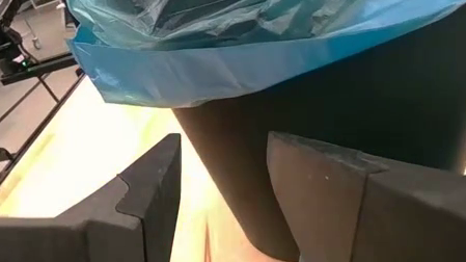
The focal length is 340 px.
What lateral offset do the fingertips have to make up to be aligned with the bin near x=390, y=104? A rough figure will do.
right: 7 centimetres
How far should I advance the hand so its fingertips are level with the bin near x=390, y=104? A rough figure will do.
3 centimetres
